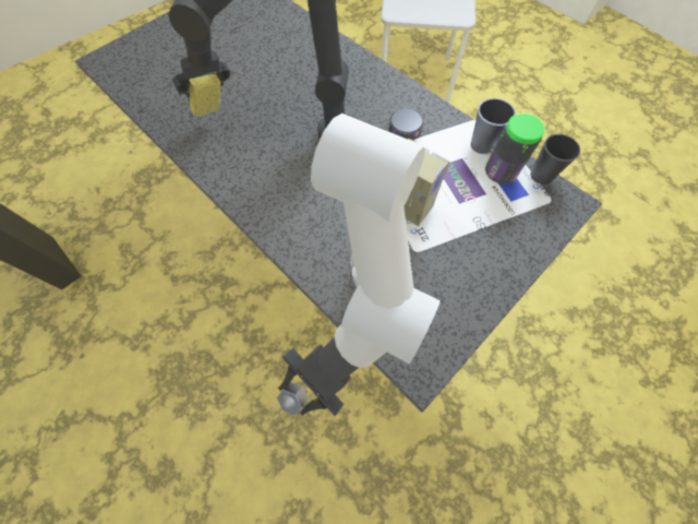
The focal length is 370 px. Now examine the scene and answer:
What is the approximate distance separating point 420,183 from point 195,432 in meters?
1.289

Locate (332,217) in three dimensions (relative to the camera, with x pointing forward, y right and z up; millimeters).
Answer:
(854, -39, 103)

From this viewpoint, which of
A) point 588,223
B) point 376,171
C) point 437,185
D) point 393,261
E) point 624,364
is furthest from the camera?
point 588,223

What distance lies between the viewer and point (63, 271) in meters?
1.596

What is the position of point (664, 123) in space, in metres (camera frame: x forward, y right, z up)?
(2.030, 1.746, 0.763)

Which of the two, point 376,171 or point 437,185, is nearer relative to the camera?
point 376,171

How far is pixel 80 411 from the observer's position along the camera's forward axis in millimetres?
1445

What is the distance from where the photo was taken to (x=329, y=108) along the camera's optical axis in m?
0.843

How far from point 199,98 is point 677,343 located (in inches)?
77.99

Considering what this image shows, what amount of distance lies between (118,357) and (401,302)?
156.8 cm

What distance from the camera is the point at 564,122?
2.042 metres

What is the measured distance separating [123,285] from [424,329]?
1.691 metres

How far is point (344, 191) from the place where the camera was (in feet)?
1.154

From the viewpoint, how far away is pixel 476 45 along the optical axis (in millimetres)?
2321

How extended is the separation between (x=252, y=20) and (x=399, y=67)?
4.321 feet

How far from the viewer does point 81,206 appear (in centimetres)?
184.6

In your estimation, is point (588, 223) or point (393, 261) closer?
point (393, 261)

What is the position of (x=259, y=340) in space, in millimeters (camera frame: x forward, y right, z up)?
(1554, -381, -330)

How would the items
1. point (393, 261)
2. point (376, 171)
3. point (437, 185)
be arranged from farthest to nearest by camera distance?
1. point (437, 185)
2. point (393, 261)
3. point (376, 171)

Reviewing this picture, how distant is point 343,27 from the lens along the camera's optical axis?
7.900 ft

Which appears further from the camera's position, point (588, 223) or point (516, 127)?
point (588, 223)

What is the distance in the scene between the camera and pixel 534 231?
0.832 meters

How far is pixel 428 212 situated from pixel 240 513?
4.063 feet
